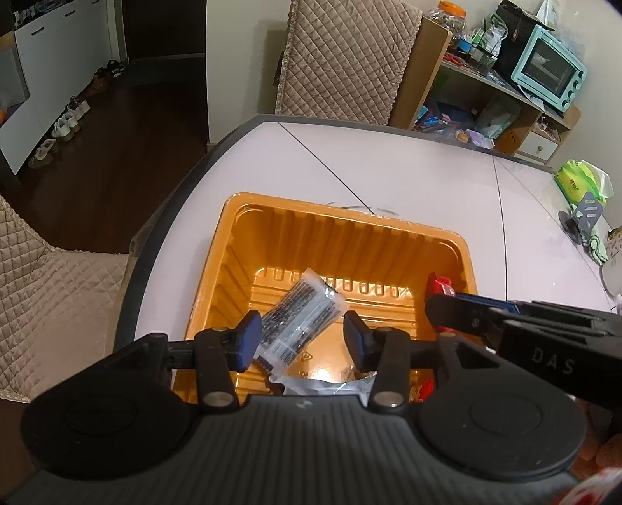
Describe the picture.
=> A black gripper with blue fingertips reaches over an orange plastic tray holding a few packets on a white table, with quilted chairs, a cluttered shelf and shoes on a dark floor around it.
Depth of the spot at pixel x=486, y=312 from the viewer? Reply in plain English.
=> About 4.7 inches.
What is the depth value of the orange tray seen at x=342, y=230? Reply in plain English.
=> Looks like 9.2 inches.
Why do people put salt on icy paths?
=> Salt lowers the freezing point of water, which helps the ice melt.
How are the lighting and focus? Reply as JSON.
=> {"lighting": "adequate indoor light, darker by the doorway", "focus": "mostly sharp"}
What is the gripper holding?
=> Nothing clearly gripped; jaws open near a packet
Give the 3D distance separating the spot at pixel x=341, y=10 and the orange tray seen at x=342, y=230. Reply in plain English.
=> It's about 34.0 inches.
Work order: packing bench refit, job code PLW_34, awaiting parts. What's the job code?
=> PLW_34
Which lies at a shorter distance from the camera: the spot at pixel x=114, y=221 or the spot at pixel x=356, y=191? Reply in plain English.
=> The spot at pixel x=356, y=191, I think.
